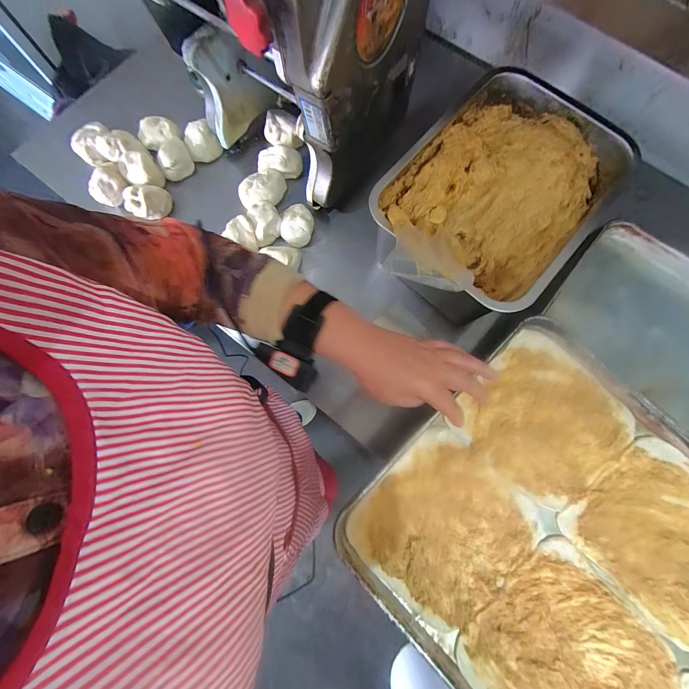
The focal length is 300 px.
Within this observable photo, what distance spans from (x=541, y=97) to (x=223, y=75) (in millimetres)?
500

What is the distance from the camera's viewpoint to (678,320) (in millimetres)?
466

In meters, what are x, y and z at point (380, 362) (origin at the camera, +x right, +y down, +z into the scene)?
(0.036, 0.018, 0.296)

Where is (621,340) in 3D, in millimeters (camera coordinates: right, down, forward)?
(429, -6, 463)

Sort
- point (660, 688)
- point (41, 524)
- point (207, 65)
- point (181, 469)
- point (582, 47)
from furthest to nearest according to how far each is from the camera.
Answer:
point (582, 47) > point (207, 65) > point (660, 688) > point (181, 469) > point (41, 524)

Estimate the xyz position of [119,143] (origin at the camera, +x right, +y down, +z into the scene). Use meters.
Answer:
(-0.411, -0.368, 0.547)

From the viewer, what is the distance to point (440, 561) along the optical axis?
35.9 cm

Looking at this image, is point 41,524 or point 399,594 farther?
point 399,594

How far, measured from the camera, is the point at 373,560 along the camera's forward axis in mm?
360

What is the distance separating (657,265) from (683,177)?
0.314m

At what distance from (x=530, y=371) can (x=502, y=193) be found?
10.57 inches

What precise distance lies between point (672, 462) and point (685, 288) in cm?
27.9

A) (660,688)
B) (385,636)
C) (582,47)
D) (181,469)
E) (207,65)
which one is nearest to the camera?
(181,469)

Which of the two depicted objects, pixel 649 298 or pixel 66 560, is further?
pixel 649 298

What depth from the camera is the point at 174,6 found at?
1.221 feet

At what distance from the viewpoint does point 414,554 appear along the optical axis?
14.19 inches

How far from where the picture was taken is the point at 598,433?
388 millimetres

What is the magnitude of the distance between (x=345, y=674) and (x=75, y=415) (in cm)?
146.3

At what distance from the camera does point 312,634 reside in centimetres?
112.4

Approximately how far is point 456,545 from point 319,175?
0.566 m

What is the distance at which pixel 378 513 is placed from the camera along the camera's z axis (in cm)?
36.7

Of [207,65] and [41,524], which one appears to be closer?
[41,524]

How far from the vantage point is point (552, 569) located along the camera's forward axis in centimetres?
35.7
